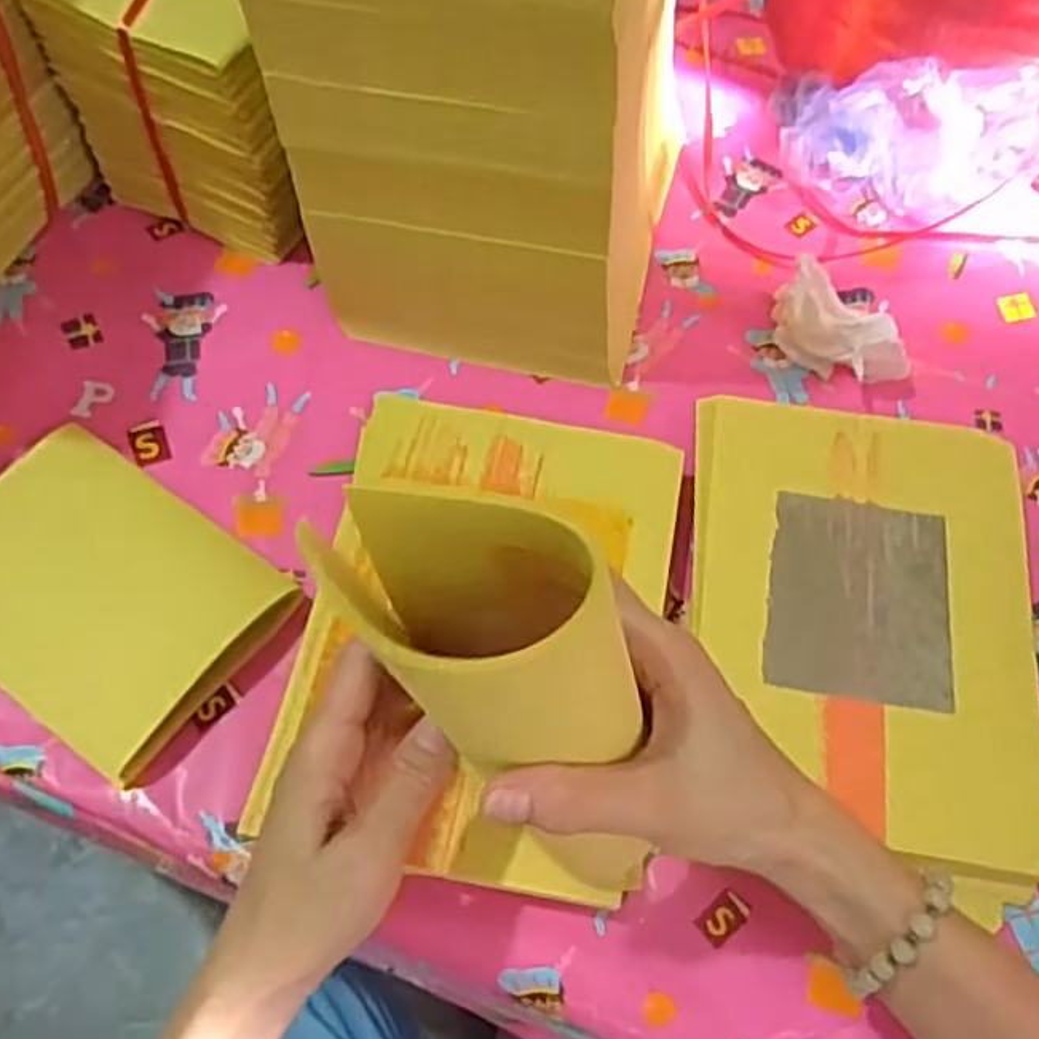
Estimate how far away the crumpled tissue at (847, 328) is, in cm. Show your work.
Endpoints: (780, 287), (906, 379)
Physical size ~ 9.0 cm
Size in the image = sqrt((906 - 780)**2 + (379 - 287)**2) = 156 px
Focal length ~ 970 px
Distance from the camera = focal length * physical size / size in the image = 970 * 9.0 / 156 = 56.0 cm
